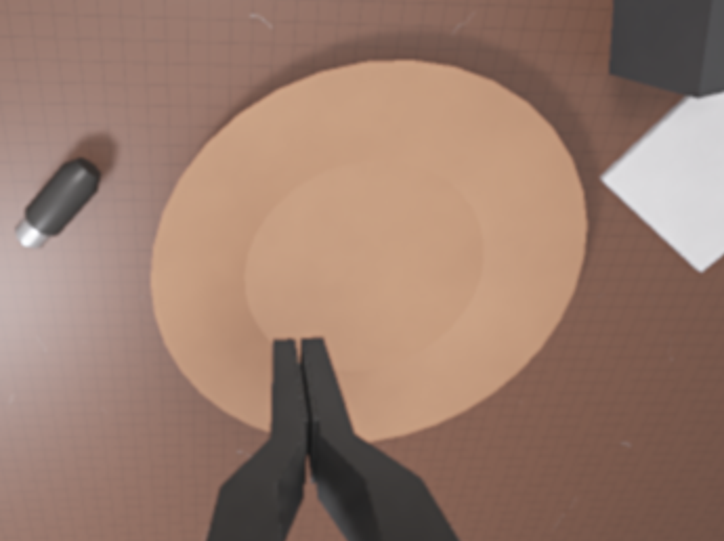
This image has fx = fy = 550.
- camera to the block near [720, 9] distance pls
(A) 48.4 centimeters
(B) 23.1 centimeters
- (B)
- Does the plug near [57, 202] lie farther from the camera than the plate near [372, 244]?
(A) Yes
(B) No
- (B)
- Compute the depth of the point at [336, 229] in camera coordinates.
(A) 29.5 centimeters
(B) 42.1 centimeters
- (A)
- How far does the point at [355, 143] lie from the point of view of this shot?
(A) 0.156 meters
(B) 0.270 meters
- (B)
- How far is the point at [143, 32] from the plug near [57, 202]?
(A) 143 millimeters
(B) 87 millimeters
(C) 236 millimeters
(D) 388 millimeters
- (B)
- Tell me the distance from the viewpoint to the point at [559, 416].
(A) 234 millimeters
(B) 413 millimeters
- (B)
